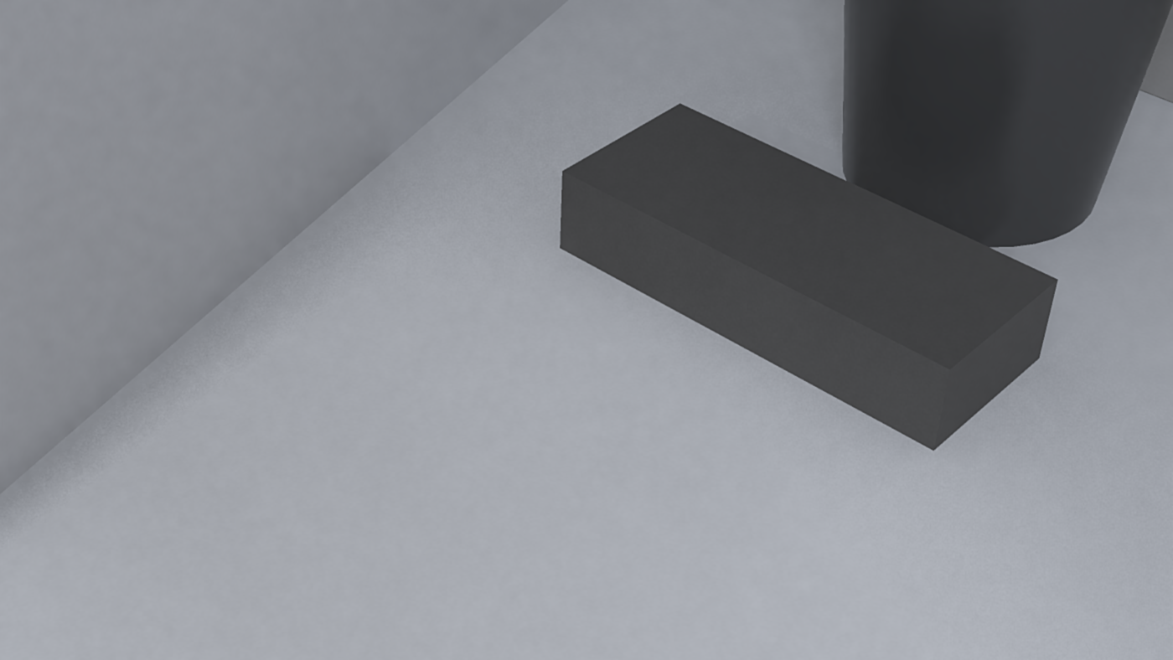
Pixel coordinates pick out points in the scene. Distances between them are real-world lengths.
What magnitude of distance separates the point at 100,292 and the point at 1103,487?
0.185 m

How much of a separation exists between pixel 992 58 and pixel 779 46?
0.106 meters

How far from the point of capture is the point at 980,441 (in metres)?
0.338

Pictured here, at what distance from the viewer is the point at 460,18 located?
1.381 feet

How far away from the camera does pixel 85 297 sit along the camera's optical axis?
1.060 ft

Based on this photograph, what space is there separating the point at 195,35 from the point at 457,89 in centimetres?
10.9

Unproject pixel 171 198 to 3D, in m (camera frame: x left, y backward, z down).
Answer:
(0.077, -0.338, -0.024)

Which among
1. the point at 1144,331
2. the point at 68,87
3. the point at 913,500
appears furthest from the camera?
the point at 1144,331

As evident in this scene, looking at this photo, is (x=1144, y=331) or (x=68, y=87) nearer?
(x=68, y=87)

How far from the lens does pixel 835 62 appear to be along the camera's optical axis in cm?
45.1

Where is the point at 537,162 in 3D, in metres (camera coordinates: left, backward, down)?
(0.011, -0.410, -0.038)

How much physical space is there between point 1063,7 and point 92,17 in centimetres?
17.9

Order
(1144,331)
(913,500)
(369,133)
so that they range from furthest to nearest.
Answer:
(369,133) > (1144,331) > (913,500)

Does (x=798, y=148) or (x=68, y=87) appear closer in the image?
(x=68, y=87)

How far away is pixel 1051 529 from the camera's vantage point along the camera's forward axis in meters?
0.320

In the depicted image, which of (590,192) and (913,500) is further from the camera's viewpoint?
(590,192)

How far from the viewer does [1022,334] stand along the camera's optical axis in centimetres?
34.5

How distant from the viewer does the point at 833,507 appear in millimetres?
323

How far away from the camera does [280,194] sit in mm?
373

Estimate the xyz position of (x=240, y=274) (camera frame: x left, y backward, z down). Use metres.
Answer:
(0.070, -0.368, -0.011)

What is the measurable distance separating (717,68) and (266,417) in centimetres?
16.4

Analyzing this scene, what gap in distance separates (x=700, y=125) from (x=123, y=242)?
0.414 feet

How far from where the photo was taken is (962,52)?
14.10 inches
